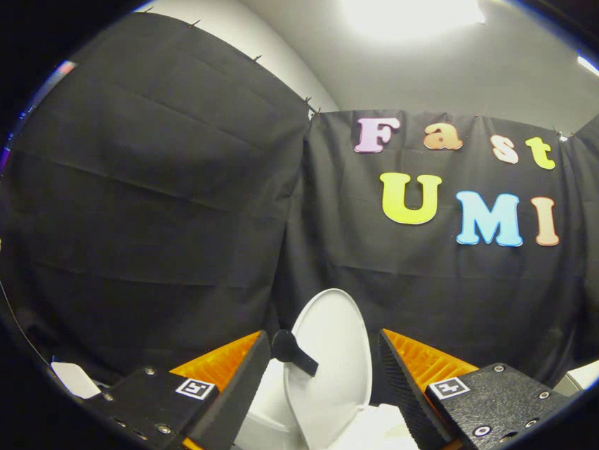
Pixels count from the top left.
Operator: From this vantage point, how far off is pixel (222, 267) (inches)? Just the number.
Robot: 38.1
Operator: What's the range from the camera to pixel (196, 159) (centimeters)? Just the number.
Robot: 89.9
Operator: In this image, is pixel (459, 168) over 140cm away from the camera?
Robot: nope
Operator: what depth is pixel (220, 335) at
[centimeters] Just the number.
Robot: 88.4
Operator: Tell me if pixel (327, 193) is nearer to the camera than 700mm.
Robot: nope
